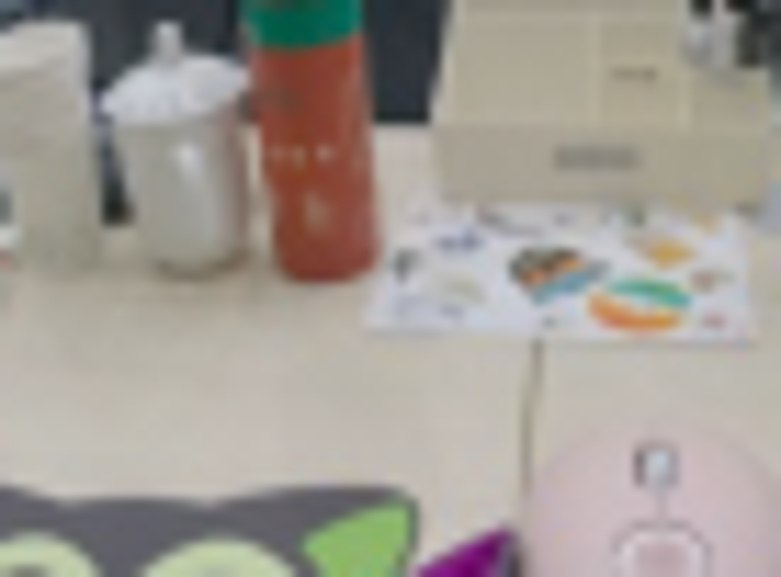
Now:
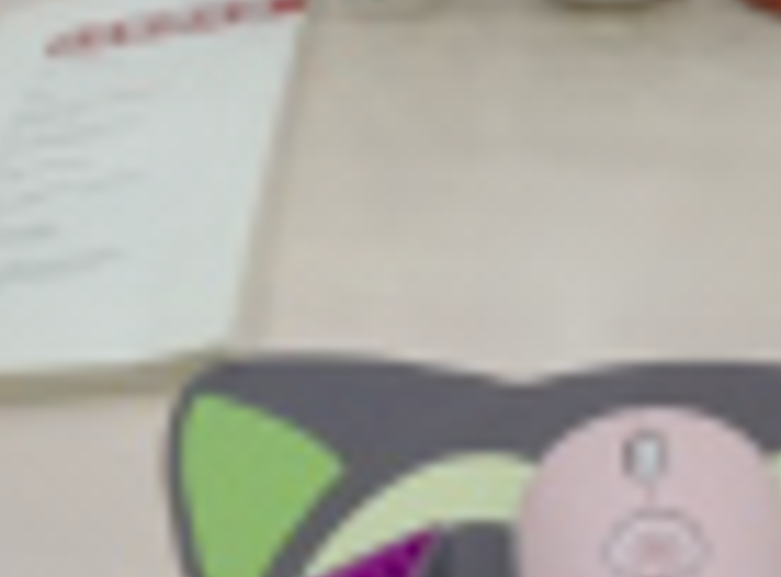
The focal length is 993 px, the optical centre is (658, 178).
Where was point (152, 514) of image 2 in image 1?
out of view
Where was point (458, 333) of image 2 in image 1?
[44, 474]
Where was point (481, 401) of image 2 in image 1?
[44, 508]
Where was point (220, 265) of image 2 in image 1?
out of view
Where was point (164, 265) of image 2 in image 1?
out of view
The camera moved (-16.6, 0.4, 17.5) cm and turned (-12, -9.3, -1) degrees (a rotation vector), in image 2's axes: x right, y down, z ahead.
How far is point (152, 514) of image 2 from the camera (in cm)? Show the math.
In image 1: out of view, so can't triangulate
Depth by eye ≈ 21.7 cm
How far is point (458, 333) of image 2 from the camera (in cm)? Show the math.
In image 1: (44, 474)
Lens distortion: too large to triangulate
Depth by eye ≈ 26.8 cm
